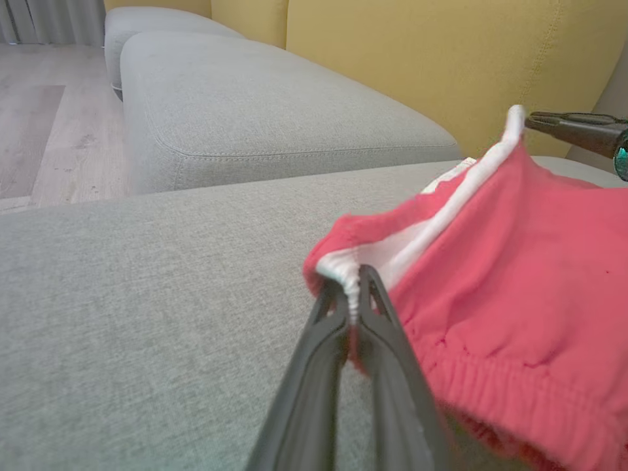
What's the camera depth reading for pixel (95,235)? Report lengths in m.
I'd say 0.190 m.
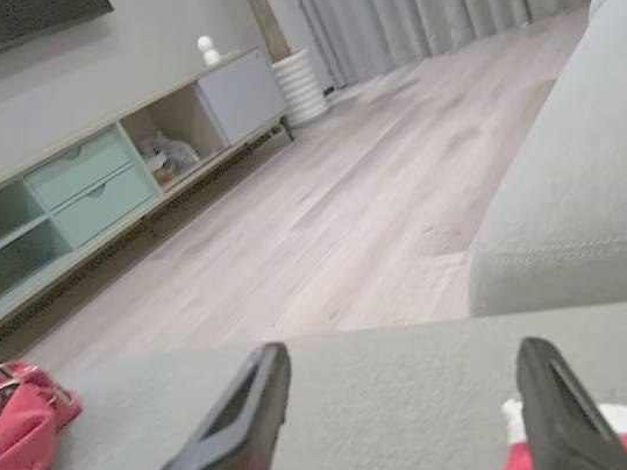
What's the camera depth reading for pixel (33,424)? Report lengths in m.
I'd say 0.393 m.
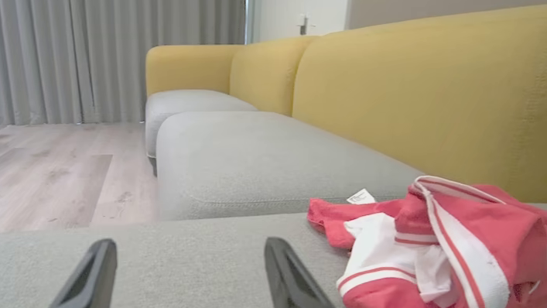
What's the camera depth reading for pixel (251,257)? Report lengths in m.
I'd say 0.372 m.
